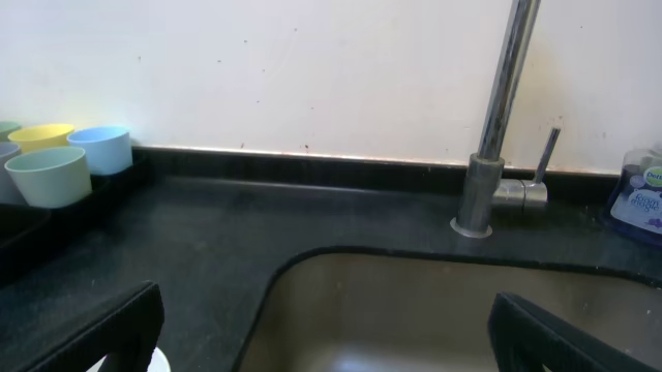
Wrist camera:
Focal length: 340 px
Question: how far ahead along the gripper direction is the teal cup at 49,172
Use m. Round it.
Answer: The teal cup at 49,172 is 0.25 m ahead.

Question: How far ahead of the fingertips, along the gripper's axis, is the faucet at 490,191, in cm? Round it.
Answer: The faucet at 490,191: 27 cm.

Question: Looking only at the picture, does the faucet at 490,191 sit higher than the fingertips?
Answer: Yes.

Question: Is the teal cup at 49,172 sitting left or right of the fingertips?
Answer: Left, as far as I can tell.

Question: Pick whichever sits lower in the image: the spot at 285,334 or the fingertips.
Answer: The spot at 285,334 is lower in the image.

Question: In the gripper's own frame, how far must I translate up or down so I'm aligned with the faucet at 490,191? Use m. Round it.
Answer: The up/down offset of the faucet at 490,191 from the tool axis, in the end effector's frame, is 0.11 m down.

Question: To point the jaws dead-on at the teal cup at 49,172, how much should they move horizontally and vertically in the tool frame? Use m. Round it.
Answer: It's 0.31 m to the left and 0.08 m down.

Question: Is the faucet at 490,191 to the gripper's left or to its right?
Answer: I'd say right.

